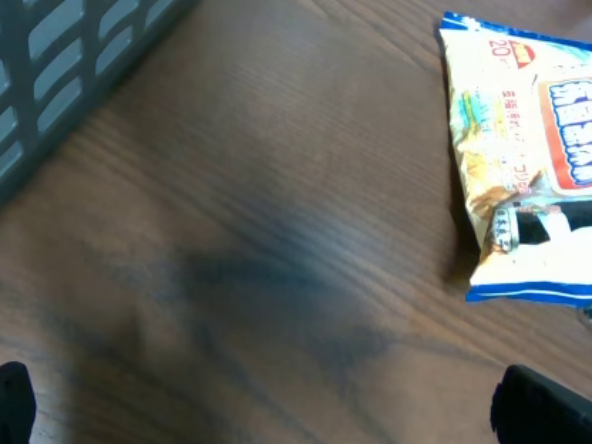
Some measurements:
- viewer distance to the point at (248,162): 25.0 cm
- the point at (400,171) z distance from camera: 28.3 cm
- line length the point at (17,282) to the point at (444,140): 25.7 cm
